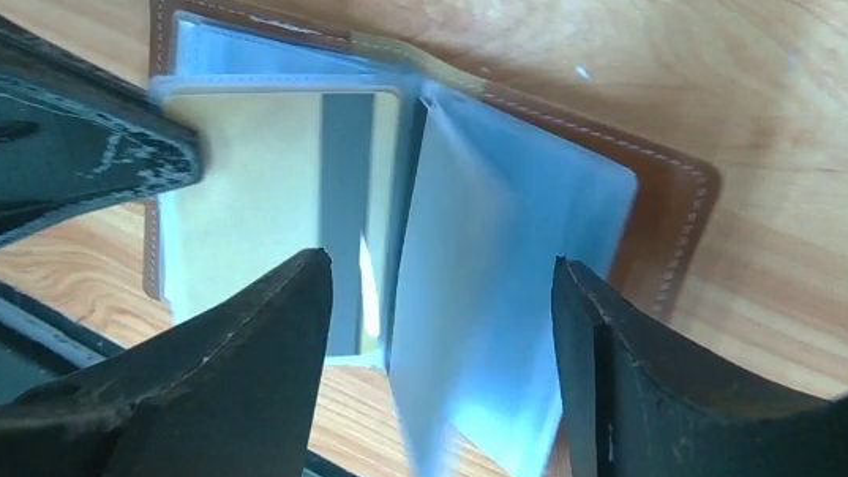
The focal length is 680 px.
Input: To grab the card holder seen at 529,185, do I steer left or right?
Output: The answer is right.
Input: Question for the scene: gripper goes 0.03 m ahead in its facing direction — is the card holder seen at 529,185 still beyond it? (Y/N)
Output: N
